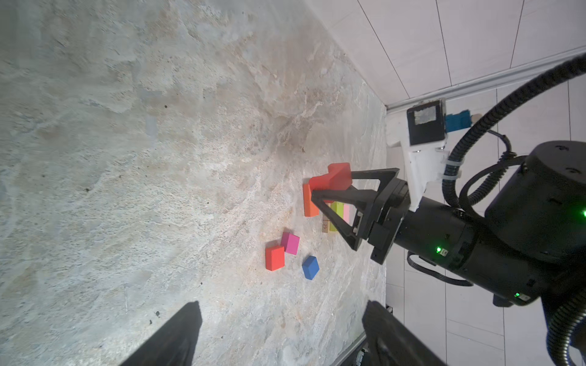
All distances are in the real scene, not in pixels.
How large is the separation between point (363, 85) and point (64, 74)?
0.670 m

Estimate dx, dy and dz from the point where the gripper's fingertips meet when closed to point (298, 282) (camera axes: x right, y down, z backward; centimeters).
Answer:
(3.0, 10.4, -29.1)

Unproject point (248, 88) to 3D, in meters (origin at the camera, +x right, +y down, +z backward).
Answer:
(-0.051, -0.149, -0.307)

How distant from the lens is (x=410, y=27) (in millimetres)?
486

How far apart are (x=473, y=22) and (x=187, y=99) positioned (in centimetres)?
66.0

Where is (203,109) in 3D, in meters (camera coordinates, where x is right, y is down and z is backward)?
(-0.099, -0.100, -0.254)

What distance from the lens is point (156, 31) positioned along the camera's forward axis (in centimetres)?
21.8

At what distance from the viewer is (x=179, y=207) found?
23.2 cm

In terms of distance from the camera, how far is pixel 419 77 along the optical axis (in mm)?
657

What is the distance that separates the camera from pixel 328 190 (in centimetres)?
24.9

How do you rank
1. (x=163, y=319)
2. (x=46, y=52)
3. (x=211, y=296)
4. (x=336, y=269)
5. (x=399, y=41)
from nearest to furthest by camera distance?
(x=46, y=52) → (x=163, y=319) → (x=211, y=296) → (x=336, y=269) → (x=399, y=41)

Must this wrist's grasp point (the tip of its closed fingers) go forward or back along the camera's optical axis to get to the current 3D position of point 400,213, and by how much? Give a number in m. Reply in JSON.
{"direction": "forward", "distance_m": 0.093}

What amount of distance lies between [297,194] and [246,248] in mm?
139

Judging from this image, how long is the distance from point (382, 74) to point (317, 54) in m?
0.315

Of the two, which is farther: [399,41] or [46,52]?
[399,41]

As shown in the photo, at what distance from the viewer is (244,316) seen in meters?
0.294

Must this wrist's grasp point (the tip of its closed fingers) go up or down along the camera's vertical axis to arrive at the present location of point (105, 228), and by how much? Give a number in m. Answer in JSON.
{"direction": "up", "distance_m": 0.023}

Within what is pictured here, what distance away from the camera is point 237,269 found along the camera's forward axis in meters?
0.287

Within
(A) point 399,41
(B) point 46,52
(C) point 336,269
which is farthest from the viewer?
(A) point 399,41

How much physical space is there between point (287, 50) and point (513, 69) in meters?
0.718

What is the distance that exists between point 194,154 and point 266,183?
119 mm

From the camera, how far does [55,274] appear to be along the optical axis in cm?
16.2

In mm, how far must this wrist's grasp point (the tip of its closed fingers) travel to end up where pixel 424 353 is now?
55

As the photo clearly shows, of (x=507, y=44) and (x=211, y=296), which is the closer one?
(x=211, y=296)

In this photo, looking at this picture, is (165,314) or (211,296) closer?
(165,314)

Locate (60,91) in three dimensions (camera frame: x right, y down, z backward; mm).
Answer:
(-180, -79, -166)

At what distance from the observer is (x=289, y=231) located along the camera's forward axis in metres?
0.370
